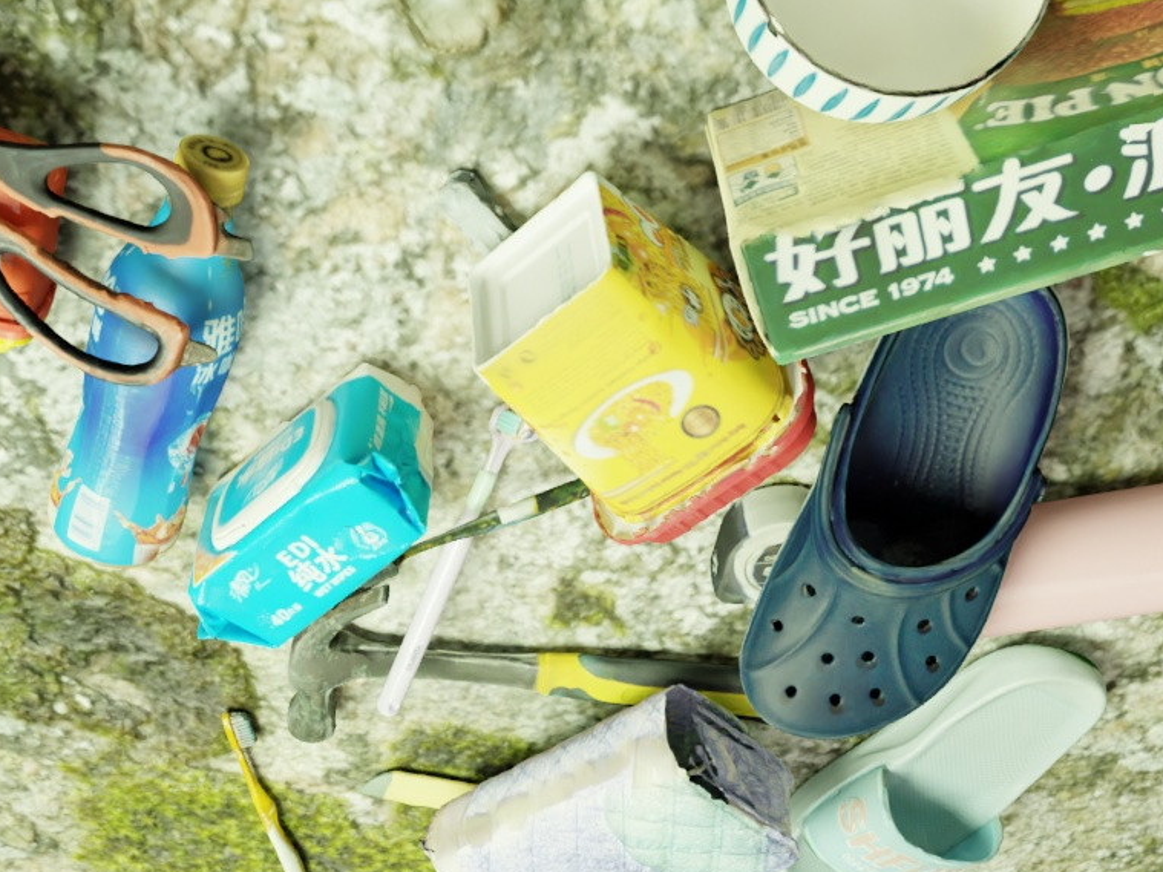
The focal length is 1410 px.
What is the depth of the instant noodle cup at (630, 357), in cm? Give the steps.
Edge pixels: (456, 169), (726, 505)
Real size parallel to the image plane ≈ 18.4 cm
Size in pixels = √((726 − 456)² + (505 − 169)²) = 431 px
Distance from the camera = focal length × real size ÷ size in pixels = 1410 × 18.4 ÷ 431 = 60.2 cm
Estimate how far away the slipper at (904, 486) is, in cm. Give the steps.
Edge pixels: (1012, 297), (821, 738)
Real size parallel to the image plane ≈ 22.1 cm
Size in pixels = √((1012 − 821)² + (738 − 297)²) = 481 px
Distance from the camera = focal length × real size ÷ size in pixels = 1410 × 22.1 ÷ 481 = 64.8 cm
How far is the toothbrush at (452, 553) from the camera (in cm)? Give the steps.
Edge pixels: (517, 415), (394, 715)
Real size parallel to the image plane ≈ 16.7 cm
Size in pixels = √((517 − 394)² + (715 − 415)²) = 324 px
Distance from the camera = focal length × real size ÷ size in pixels = 1410 × 16.7 ÷ 324 = 72.7 cm
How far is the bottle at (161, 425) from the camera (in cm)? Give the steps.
Edge pixels: (215, 135), (100, 565)
Real size parallel to the image plane ≈ 20.2 cm
Size in pixels = √((215 − 100)² + (565 − 135)²) = 445 px
Distance from the camera = focal length × real size ÷ size in pixels = 1410 × 20.2 ÷ 445 = 64.0 cm
